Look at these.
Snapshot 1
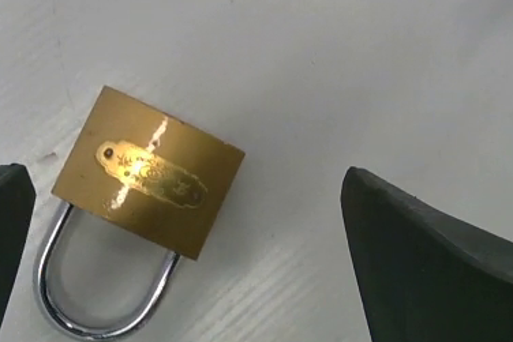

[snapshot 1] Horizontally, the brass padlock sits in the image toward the left.
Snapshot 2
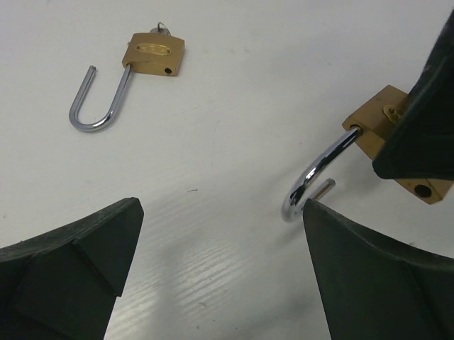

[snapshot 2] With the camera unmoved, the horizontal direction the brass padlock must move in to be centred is right.
